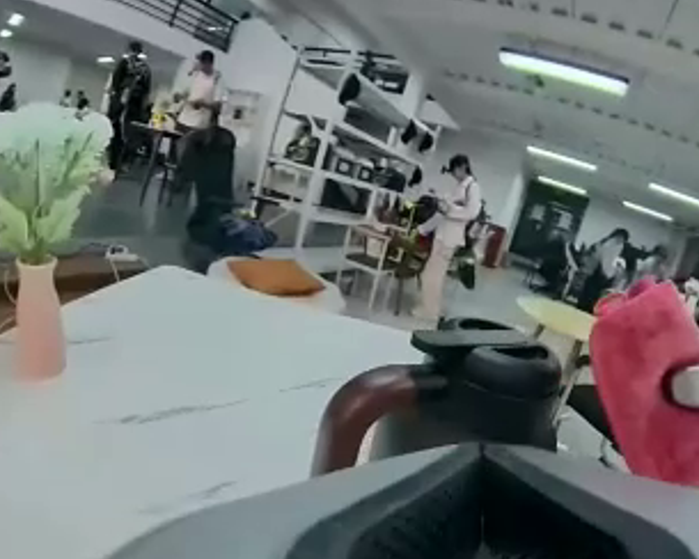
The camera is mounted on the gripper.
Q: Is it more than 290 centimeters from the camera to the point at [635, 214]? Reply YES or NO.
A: YES
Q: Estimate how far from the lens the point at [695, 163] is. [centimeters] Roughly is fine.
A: The point at [695, 163] sits about 305 centimeters away.
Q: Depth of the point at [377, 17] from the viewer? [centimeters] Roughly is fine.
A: 321 centimeters, roughly.
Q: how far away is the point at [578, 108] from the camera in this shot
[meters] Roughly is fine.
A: Looks like 3.53 meters.
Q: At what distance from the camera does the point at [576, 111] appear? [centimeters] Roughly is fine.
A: Close to 363 centimeters.
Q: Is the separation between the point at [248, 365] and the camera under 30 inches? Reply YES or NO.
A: YES
